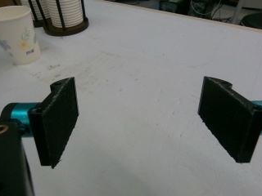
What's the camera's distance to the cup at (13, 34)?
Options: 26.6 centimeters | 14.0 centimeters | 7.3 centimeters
26.6 centimeters
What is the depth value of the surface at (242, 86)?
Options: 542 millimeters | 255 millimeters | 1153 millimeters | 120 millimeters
255 millimeters
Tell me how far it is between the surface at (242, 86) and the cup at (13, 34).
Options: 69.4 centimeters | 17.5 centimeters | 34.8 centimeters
34.8 centimeters
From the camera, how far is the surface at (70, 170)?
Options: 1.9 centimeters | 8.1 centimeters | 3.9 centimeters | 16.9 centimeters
16.9 centimeters
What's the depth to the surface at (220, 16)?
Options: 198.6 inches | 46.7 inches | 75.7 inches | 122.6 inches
75.7 inches
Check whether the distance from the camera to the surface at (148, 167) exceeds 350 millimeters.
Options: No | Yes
No
